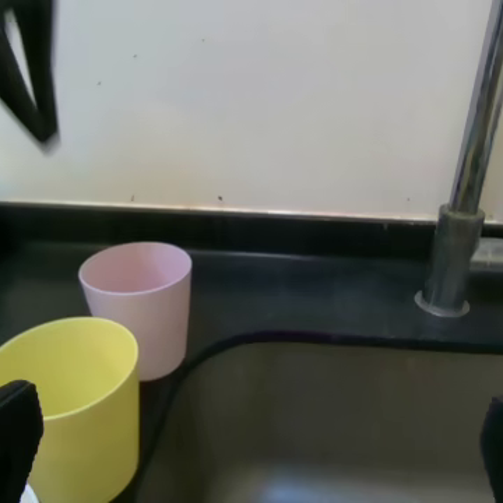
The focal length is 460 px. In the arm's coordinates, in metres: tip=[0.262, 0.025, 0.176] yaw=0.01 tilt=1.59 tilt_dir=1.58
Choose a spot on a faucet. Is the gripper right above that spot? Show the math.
Faucet: at (478, 168)
Spot straight below the gripper: below the picture
Gap right in the picture ≈ 0.161 m
Gap up in the picture ≈ 0.277 m
Picture right, in the arm's axes = (cos(yaw), sin(yaw)) = (cos(0.01), sin(0.01)) = (1.000, 0.010)
Picture up, in the arm's axes = (-sin(yaw), cos(yaw)) = (-0.010, 1.000)
Move = gap right * picture right + gap up * picture up = 0.161 * (1.000, 0.010) + 0.277 * (-0.010, 1.000) = (0.158, 0.279) m
Goal = tip + move = (0.262, 0.025) + (0.158, 0.279) = (0.420, 0.304) m
Length of the move = sqrt(0.158^2 + 0.279^2) = 0.321 m
Lined up (within 0.02 m)? 0.321 >= 0.02, so no
